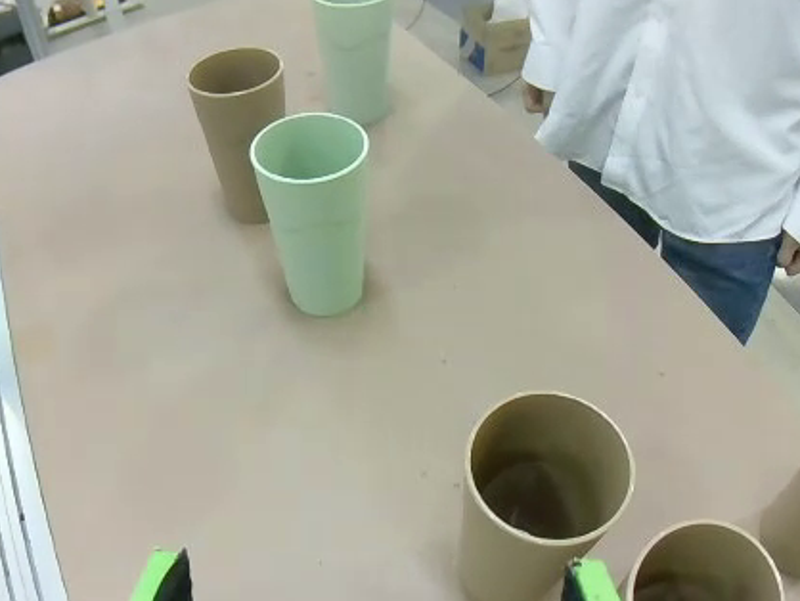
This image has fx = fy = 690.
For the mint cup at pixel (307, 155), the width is 0.07 m.
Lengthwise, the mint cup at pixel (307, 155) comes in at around 0.17 m.
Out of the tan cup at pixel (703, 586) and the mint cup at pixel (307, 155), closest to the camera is the tan cup.
